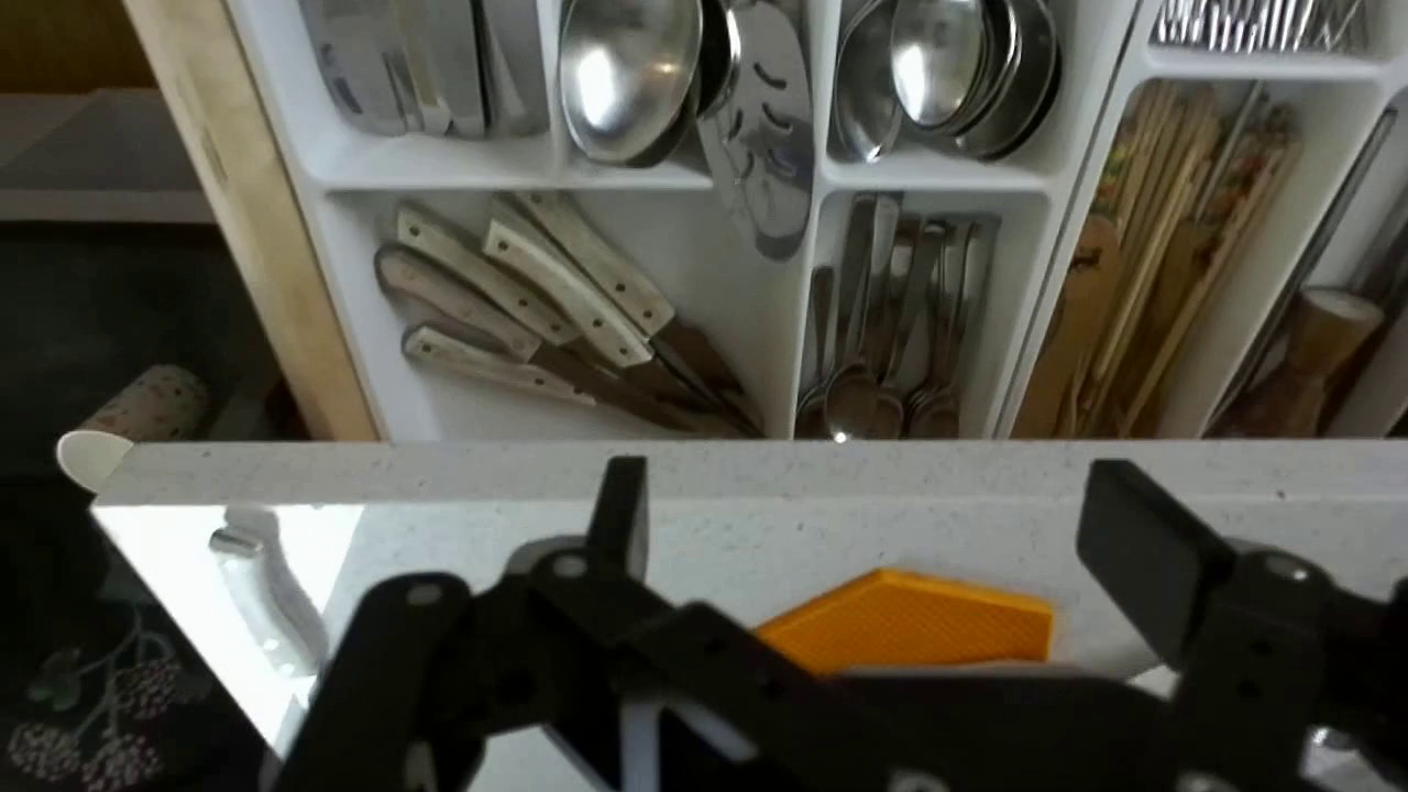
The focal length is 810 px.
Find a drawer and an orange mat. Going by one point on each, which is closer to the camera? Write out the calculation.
Drawer: pixel (237, 220), depth ≈ 34.7 cm
Orange mat: pixel (913, 623), depth ≈ 40.9 cm
Compare the depths: 34.7 < 40.9
Closer: drawer
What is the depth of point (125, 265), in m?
0.701
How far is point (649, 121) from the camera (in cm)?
34.3
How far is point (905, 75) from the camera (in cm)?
34.5
